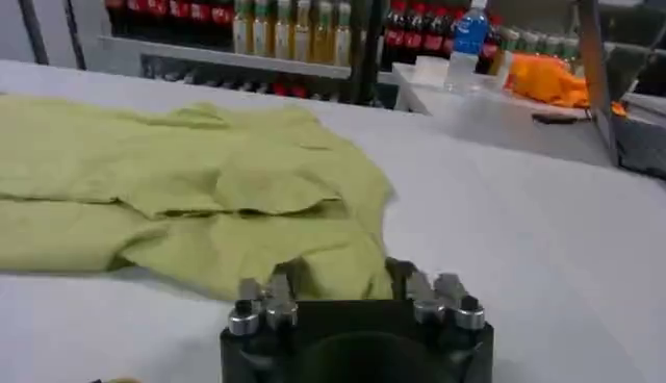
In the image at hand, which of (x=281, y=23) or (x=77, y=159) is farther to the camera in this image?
(x=281, y=23)

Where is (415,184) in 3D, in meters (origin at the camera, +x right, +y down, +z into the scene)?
(0.081, -0.014, 0.355)

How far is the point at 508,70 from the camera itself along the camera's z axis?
94.7cm

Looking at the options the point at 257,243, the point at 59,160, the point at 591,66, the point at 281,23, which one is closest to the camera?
the point at 257,243

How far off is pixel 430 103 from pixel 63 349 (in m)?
0.645

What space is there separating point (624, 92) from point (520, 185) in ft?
4.056

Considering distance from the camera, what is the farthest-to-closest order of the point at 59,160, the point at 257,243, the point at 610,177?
the point at 610,177 → the point at 59,160 → the point at 257,243

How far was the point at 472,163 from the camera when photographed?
0.433 metres

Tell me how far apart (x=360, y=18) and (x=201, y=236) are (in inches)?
43.03

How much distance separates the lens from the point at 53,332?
0.164 m

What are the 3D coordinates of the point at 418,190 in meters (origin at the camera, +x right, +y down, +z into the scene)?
(0.082, -0.007, 0.345)

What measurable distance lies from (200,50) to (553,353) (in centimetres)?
130.6

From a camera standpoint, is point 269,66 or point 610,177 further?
point 269,66

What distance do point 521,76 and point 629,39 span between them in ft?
2.520

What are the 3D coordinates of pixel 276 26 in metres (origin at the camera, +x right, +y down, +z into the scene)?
(-0.212, -0.596, 1.193)

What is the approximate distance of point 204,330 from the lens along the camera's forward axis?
177mm

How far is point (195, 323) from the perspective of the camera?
0.591 ft

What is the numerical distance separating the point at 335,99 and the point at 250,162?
3.551ft

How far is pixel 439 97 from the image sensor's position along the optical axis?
28.89 inches

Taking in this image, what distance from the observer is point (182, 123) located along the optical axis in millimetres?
393

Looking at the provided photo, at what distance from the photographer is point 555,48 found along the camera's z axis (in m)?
1.265

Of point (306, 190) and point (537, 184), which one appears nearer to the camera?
point (306, 190)

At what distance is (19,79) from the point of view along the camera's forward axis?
0.438 meters
